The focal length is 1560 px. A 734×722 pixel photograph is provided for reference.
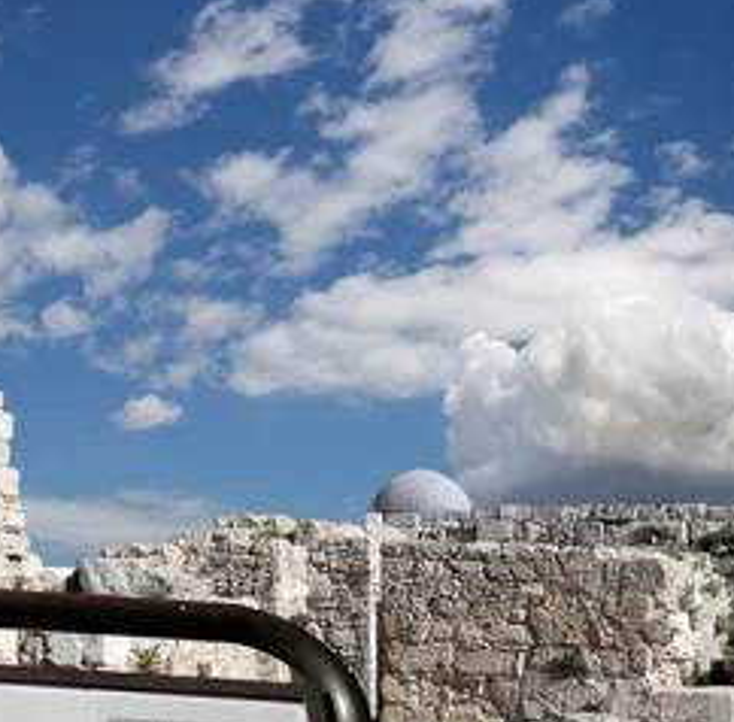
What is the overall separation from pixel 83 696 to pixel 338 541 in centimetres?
1321

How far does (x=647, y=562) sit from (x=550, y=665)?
4.32ft

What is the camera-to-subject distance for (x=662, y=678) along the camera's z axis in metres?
14.9

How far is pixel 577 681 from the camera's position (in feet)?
48.0

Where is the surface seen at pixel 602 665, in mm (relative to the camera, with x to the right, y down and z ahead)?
(2151, 2788, 14663)

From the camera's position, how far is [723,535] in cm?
2372

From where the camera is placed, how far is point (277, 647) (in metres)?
2.66

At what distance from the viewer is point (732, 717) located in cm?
1322

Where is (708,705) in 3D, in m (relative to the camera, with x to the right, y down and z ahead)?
(2.80, 2.82, 13.19)

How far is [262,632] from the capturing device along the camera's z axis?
2688 mm

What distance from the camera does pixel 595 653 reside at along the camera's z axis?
14.7 meters

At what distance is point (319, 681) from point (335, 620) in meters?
12.9

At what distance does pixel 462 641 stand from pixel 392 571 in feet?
3.19

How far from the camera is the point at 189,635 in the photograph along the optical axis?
2671 millimetres

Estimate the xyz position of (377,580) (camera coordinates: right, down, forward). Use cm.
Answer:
(10, 214, 1547)

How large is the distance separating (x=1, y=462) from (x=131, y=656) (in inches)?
192

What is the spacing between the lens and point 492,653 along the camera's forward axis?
49.3ft

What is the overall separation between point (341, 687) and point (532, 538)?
21.6 meters
